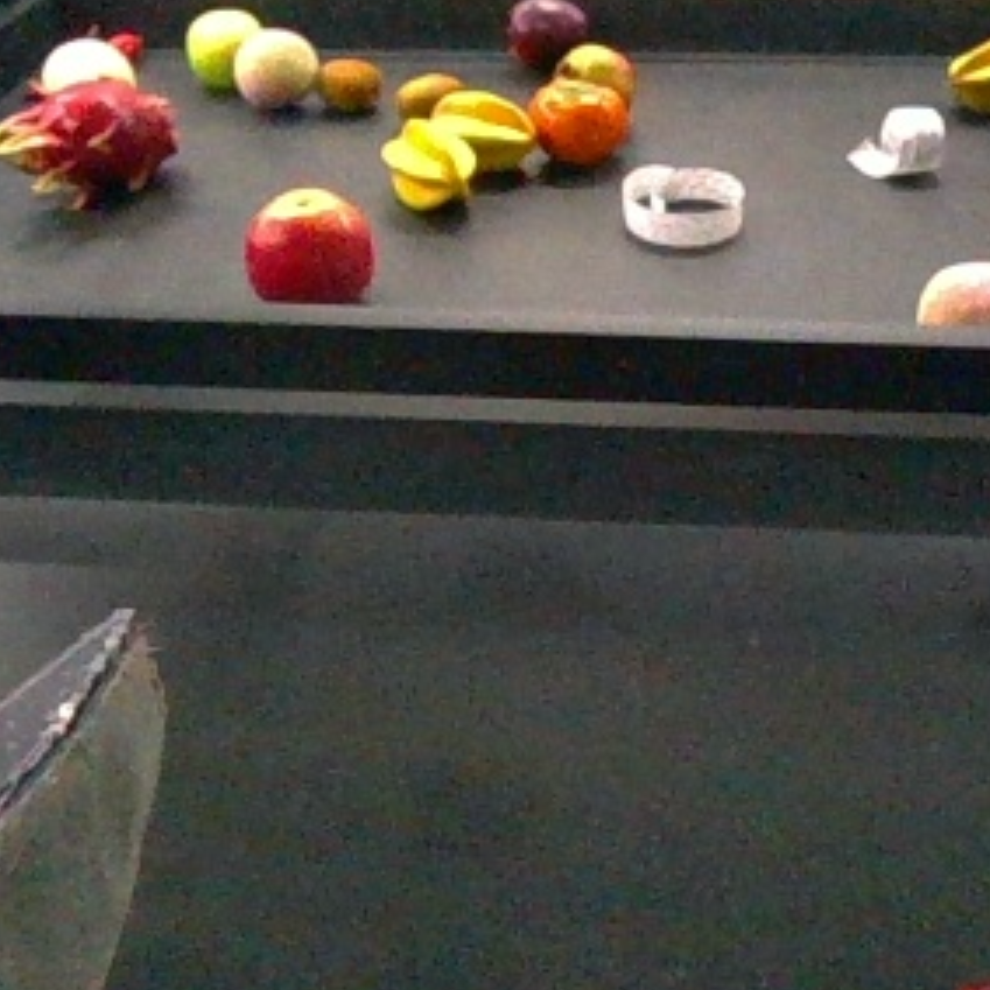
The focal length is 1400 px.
Q1. What is the true length of the red fruit at (96, 138), not its size in pixels?
A1. Maybe 13.3 cm.

Q2. I'm about to grab the red fruit at (96, 138). How wide is it?
A2. Approximately 9.3 cm.

Q3. Estimate the camera's range to the red fruit at (96, 138).
A3. 119.1 cm.

